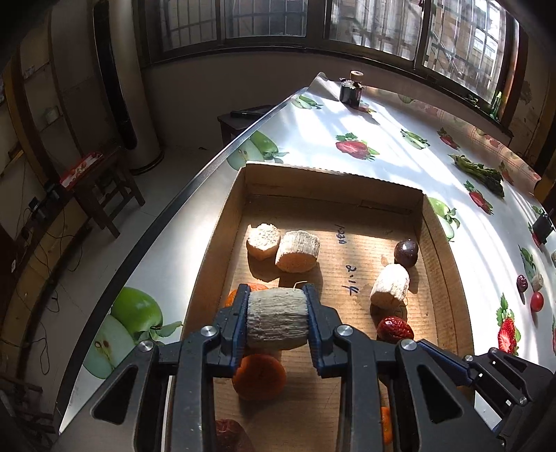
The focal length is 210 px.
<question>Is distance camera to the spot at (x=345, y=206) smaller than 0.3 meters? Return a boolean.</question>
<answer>true</answer>
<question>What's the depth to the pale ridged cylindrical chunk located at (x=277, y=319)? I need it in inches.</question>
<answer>3.7 inches</answer>
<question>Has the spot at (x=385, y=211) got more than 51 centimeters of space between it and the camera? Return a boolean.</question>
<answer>false</answer>
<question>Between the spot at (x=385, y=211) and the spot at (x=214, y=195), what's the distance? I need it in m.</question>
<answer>0.186 meters</answer>
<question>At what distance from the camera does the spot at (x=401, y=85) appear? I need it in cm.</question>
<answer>79.9 centimeters</answer>
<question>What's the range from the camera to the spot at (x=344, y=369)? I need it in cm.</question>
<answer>6.6 centimeters</answer>
